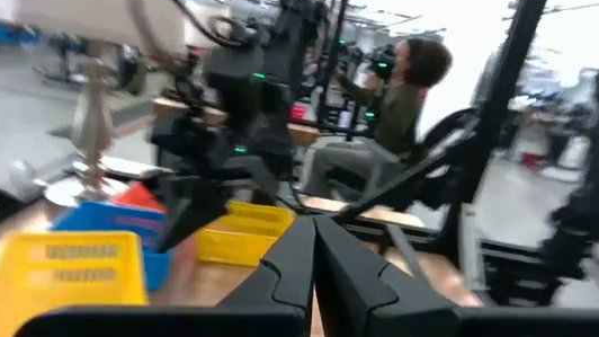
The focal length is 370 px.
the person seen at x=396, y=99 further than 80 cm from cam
yes
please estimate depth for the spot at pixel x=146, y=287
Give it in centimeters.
approximately 44.6 cm
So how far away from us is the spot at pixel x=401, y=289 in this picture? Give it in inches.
approximately 2.5 in
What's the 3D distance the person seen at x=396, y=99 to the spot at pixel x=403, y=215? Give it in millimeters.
approximately 1117 mm
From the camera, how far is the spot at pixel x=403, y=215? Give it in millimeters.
approximately 829 mm
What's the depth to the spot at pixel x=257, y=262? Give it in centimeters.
approximately 54.6 cm
